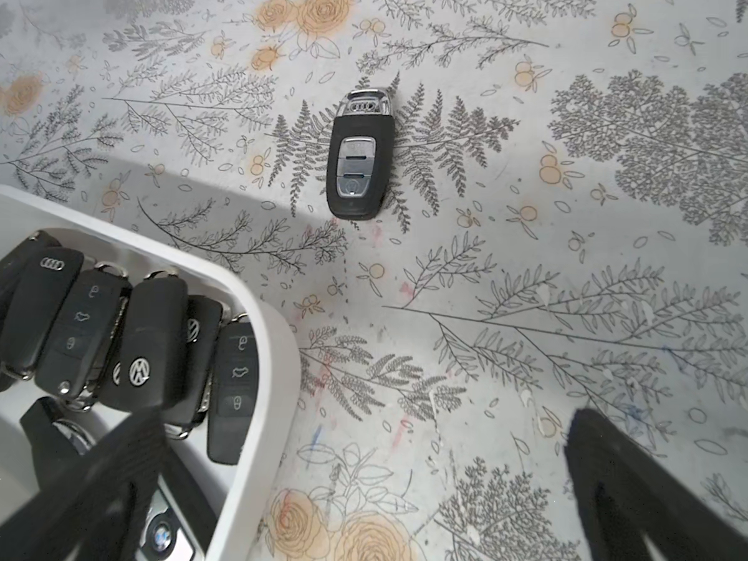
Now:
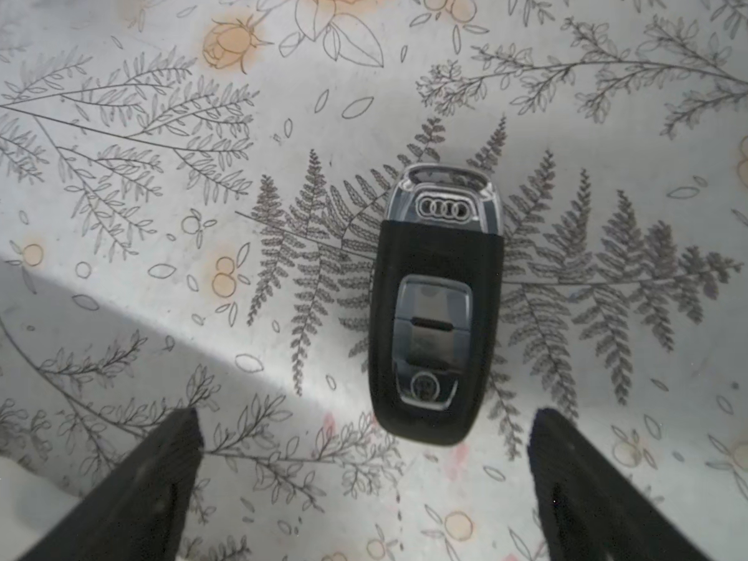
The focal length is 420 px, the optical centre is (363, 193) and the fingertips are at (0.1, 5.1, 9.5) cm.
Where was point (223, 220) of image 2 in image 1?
[257, 138]
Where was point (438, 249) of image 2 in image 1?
[359, 124]
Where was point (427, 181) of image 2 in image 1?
[356, 97]
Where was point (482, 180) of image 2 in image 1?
[383, 94]
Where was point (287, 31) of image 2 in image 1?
[293, 48]
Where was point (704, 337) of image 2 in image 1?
[502, 158]
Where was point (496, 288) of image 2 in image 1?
[388, 139]
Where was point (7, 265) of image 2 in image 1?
[145, 176]
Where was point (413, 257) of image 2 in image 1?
[347, 130]
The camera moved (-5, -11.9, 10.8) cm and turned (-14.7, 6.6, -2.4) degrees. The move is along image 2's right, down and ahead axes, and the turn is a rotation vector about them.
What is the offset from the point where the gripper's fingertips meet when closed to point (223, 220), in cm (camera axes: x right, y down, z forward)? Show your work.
In image 1: (257, 138)
Lens distortion: small
With the camera's turn undone = (257, 138) rotated by (14.7, -6.6, 2.4) degrees = (199, 11)
Parallax in y = 11 - 220 = -209 px
Pixels from centre = 11 - 193 = -182 px
Depth = (focal length * move down - pixels from centre * move ahead) / parallax = (420 * (-11.9) - (-182) * 10.8) / (-209) = (-4998 - (-1965.6)) / (-209) = -3032.4 / (-209) = 14.5 cm
Right of the camera = (x - centre x) * depth / focal length = (223 - 363) * 14.5 / 420 = -4.8 cm
Down from the camera = (y - centre y) * depth / focal length = (220 - 193) * 14.5 / 420 = 0.9 cm
Offset = (right, down, depth) - fingertips = (-4.8, 0.9, 14.5) - (0.1, 5.1, 9.5) = (-4.9, -4.2, 5.0) cm
Between the fingers? no
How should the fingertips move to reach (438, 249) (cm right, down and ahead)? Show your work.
In image 1: (359, 124)
Lens distortion: small
With the camera's turn undone = (359, 124) rotated by (14.7, -6.6, 2.4) degrees = (313, 3)
Parallax in y = 3 - 249 = -246 px
Pixels from centre = 3 - 193 = -190 px
Depth = (focal length * move down - pixels from centre * move ahead) / parallax = (420 * (-11.9) - (-190) * 10.8) / (-246) = (-4998 - (-2052)) / (-246) = -2946 / (-246) = 12.0 cm
Right of the camera = (x - centre x) * depth / focal length = (438 - 363) * 12.0 / 420 = 2.1 cm
Down from the camera = (y - centre y) * depth / focal length = (249 - 193) * 12.0 / 420 = 1.6 cm
Offset = (right, down, depth) - fingertips = (2.1, 1.6, 12.0) - (0.1, 5.1, 9.5) = (2.0, -3.5, 2.5) cm
Between the fingers? no
